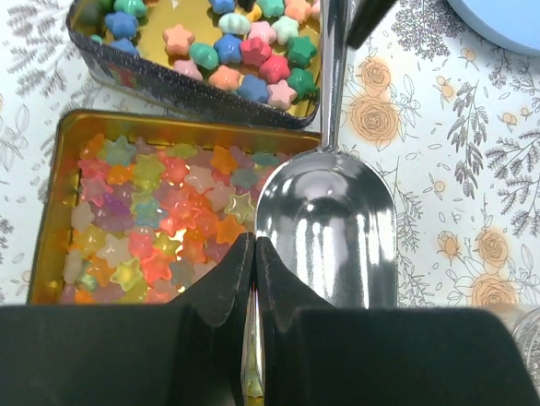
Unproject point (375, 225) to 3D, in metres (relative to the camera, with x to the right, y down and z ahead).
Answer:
(0.045, 0.010, 0.155)

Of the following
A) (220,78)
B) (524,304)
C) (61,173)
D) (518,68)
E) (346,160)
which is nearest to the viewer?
(346,160)

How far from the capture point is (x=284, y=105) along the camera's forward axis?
10.65 inches

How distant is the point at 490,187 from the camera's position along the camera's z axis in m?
0.31

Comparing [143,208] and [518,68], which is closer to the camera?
[143,208]

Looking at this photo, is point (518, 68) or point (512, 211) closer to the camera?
point (512, 211)

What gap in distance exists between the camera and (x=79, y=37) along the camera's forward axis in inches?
8.53

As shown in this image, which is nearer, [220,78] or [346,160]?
[346,160]

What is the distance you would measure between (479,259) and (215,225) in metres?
0.21

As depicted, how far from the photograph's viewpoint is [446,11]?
1.113 ft

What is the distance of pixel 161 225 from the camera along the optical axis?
241 mm

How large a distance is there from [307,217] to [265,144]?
106 millimetres

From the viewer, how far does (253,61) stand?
0.909 feet

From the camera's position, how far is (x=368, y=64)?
312 mm

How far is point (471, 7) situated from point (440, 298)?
24.4 cm

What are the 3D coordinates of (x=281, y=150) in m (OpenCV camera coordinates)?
(0.008, -0.038, 0.263)

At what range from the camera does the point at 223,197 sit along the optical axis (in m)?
0.25

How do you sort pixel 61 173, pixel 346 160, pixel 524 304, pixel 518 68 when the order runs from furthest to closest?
pixel 518 68 → pixel 524 304 → pixel 61 173 → pixel 346 160

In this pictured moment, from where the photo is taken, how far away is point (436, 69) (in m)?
0.32

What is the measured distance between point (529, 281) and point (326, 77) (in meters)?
0.27

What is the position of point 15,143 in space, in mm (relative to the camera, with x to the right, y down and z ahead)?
(-182, -42, 249)

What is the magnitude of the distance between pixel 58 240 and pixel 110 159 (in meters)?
0.06

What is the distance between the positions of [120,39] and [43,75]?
0.06 metres
